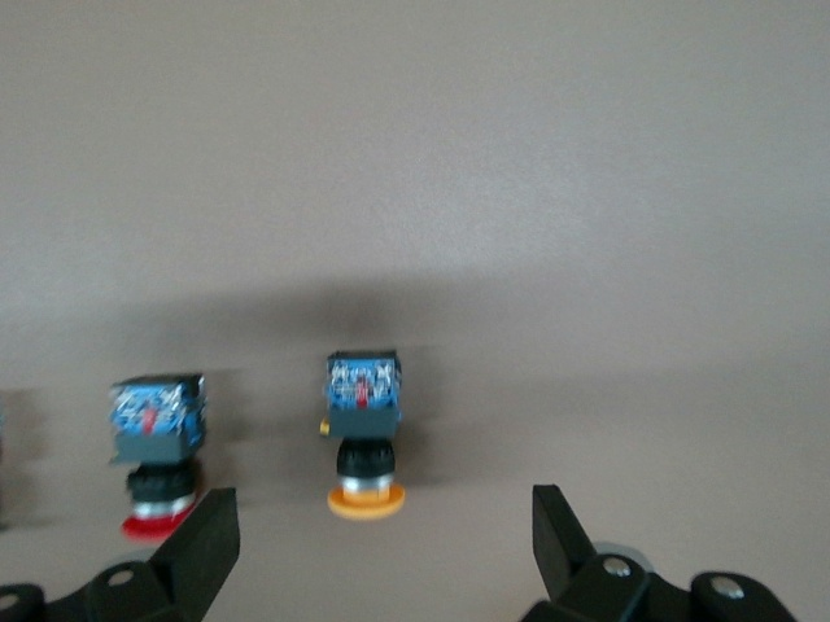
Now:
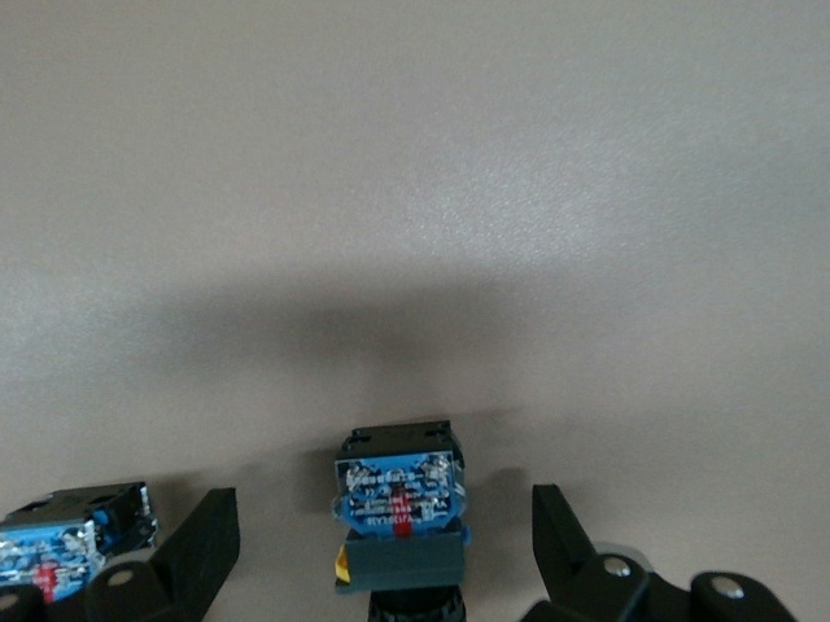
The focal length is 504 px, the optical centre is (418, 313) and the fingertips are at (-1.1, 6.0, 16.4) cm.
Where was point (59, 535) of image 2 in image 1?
[159, 392]
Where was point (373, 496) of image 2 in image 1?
[346, 383]
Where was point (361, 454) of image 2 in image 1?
[341, 357]
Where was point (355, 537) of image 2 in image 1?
[334, 407]
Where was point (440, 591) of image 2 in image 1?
[380, 442]
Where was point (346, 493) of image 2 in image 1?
[331, 381]
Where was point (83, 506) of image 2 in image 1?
[171, 378]
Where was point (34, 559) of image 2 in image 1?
[145, 402]
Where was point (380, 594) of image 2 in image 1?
[346, 439]
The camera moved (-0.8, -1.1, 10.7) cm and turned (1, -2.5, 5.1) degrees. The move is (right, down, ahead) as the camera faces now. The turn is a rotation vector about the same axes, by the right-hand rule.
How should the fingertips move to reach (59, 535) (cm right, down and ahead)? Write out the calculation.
Same point in image 1: (159, 392)
Lens distortion: small
Without the rotation = (159, 392) rotated by (-1, 2.5, -5.1) degrees = (194, 421)
Disparity in x = 194 − 59 = 135 px
Pixels from centre = 194 − 418 = -224 px
Depth = (focal length × move right − pixels from centre × move ahead) / disparity = (504 × (-0.8) − (-224) × 10.7) / 135 = (-403.2 − (-2396.8)) / 135 = 1993.6 / 135 = 14.8 cm
Right of the camera ≈ -10.7 cm
Down from the camera ≈ 6.6 cm
Offset = (right, down, depth) − fingertips = (-10.7, 6.6, 14.8) − (-1.1, 6.0, 16.4) = (-9.6, 0.6, -1.6) cm
Between the fingers? no
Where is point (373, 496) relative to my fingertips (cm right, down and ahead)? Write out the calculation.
Same point in image 1: (346, 383)
Lens distortion: small
Without the rotation = (346, 383) rotated by (-1, 2.5, -5.1) degrees = (375, 397)
Disparity in y = 397 − 496 = -99 px
Pixels from centre = 397 − 313 = 84 px
Depth = (focal length × move down − pixels from centre × move ahead) / disparity = (504 × (-1.1) − 84 × 10.7) / (-99) = (-554.4 − 898.8) / (-99) = -1453.2 / (-99) = 14.7 cm
Right of the camera = (x − centre x) × depth / focal length = (373 − 418) × 14.7 / 504 = -1.3 cm
Down from the camera = (y − centre y) × depth / focal length = (496 − 313) × 14.7 / 504 = 5.3 cm
Offset = (right, down, depth) − fingertips = (-1.3, 5.3, 14.7) − (-1.1, 6.0, 16.4) = (-0.2, -0.7, -1.7) cm
Between the fingers? yes
